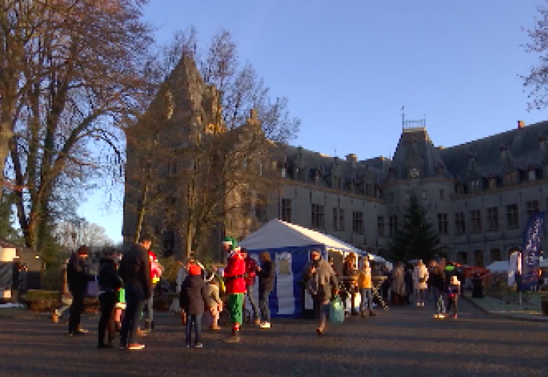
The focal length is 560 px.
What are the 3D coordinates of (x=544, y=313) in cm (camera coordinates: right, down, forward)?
(708, 327, 1470)

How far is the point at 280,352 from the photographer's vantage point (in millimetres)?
8273

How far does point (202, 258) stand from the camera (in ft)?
94.1

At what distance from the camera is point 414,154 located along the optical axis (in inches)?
2148

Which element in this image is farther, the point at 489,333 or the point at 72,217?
the point at 72,217

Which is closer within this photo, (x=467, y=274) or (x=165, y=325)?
(x=165, y=325)

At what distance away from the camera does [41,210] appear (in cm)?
2231

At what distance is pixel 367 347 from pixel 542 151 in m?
45.2

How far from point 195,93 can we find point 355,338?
67.6 ft

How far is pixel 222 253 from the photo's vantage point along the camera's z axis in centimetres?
3925

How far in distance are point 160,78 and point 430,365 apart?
18.2 meters

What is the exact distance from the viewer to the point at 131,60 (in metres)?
17.8

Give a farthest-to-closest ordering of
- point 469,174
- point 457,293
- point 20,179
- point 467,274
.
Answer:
point 469,174, point 467,274, point 20,179, point 457,293

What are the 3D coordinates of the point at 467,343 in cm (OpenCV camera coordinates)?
(322, 258, 935)

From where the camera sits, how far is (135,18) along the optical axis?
1792 centimetres

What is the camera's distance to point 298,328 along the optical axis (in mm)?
12062

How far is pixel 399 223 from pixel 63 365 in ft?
165

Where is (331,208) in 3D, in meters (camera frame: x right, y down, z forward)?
(5.27, 1.78, 51.16)

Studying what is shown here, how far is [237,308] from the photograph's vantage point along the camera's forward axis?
32.2 feet

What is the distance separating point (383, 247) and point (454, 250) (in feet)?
21.9

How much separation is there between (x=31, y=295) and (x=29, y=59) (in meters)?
6.96

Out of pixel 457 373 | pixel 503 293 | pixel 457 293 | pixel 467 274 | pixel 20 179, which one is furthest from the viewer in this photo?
pixel 467 274

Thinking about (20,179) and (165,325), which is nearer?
(165,325)
